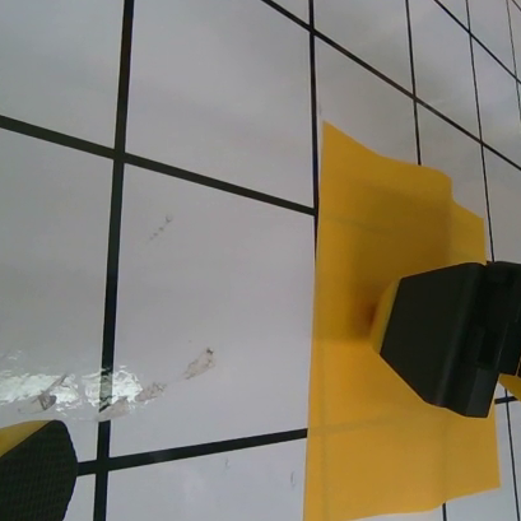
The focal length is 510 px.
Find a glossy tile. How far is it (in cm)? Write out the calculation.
Location: (215, 287)
Endpoints: (208, 440), (220, 191)
Apparent size = √((220 - 208)² + (440 - 191)²) = 249 px
Physical size ≈ 9.5 cm
Depth = focal length · physical size / apparent size = 510 · 9.5 / 249 = 19.5 cm
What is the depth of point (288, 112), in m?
0.239
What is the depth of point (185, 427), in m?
0.174
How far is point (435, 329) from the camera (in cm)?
20.8
